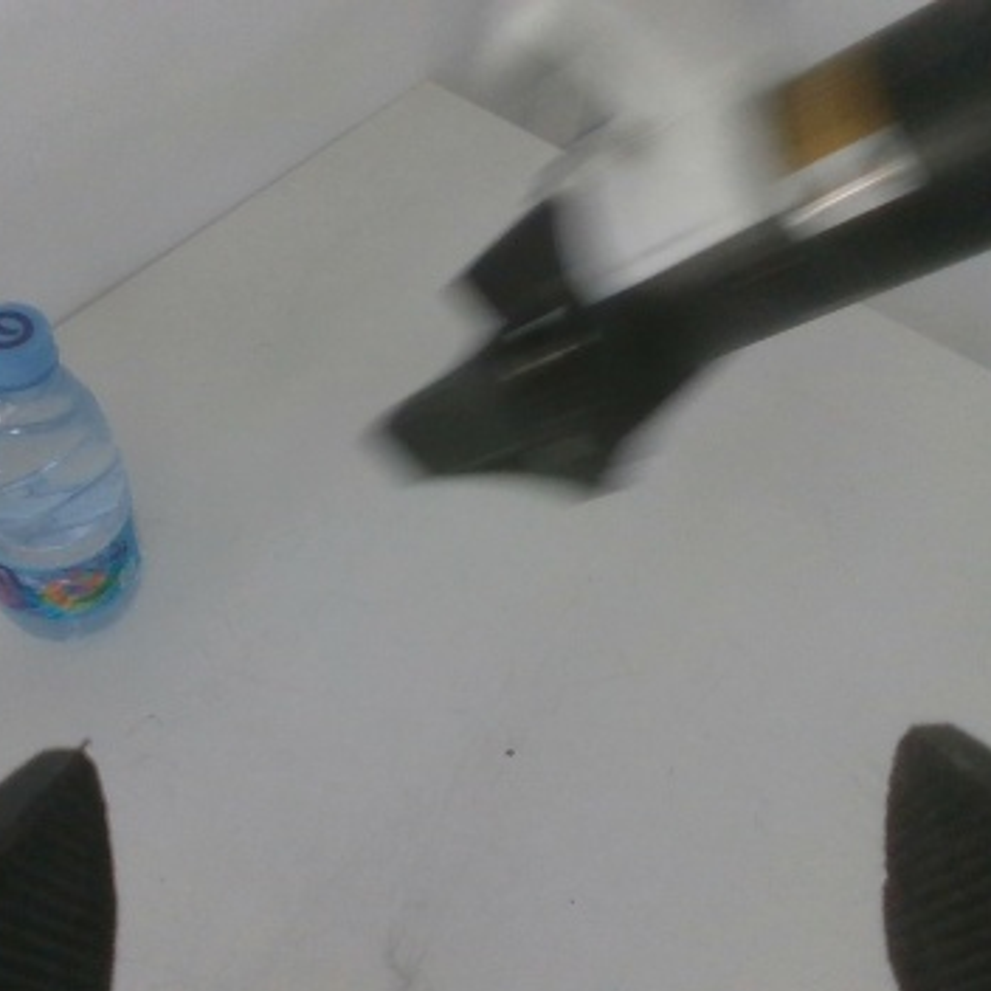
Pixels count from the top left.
how much distance between gripper fingers and the bottle
Answer in cm. Reply in plain English. Answer: The gap between the jaw tips and the bottle is about 40.4cm.
